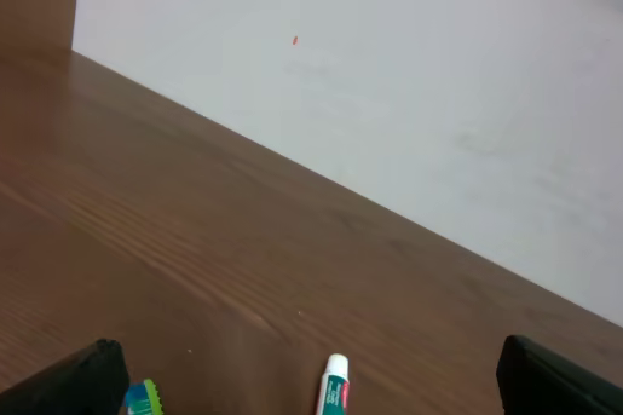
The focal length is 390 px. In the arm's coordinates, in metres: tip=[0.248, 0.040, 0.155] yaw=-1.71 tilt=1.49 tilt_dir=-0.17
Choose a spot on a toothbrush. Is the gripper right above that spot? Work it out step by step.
Toothbrush: pixel (145, 409)
Spot straight below the gripper: below the picture
Error right in the picture ≈ -0.029 m
Error up in the picture ≈ 0.072 m
Picture right, in the arm's axes = (cos(yaw), sin(yaw)) = (cos(-1.71), sin(-1.71)) = (-0.139, -0.990)
Picture up, in the arm's axes = (-sin(yaw), cos(yaw)) = (0.990, -0.139)
Move = error right * picture right + error up * picture up = -0.029 * (-0.139, -0.990) + 0.072 * (0.990, -0.139) = (0.075, 0.019) m
New position = tip + move = (0.248, 0.040) + (0.075, 0.019) = (0.323, 0.059) m
Distance to move = sqrt(0.075^2 + 0.019^2) = 0.077 m
Lined up (within 0.02 m)? 0.077 >= 0.02, so no
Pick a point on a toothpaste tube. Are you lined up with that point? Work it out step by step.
Toothpaste tube: pixel (332, 405)
Spot straight below the gripper: below the picture
Error right in the picture ≈ 0.086 m
Error up in the picture ≈ 0.098 m
Picture right, in the arm's axes = (cos(yaw), sin(yaw)) = (cos(-1.71), sin(-1.71)) = (-0.139, -0.990)
Picture up, in the arm's axes = (-sin(yaw), cos(yaw)) = (0.990, -0.139)
Move = error right * picture right + error up * picture up = 0.086 * (-0.139, -0.990) + 0.098 * (0.990, -0.139) = (0.085, -0.099) m
New position = tip + move = (0.248, 0.040) + (0.085, -0.099) = (0.333, -0.059) m
Distance to move = sqrt(0.085^2 + (-0.099)^2) = 0.130 m
Lined up (within 0.02 m)? 0.130 >= 0.02, so no
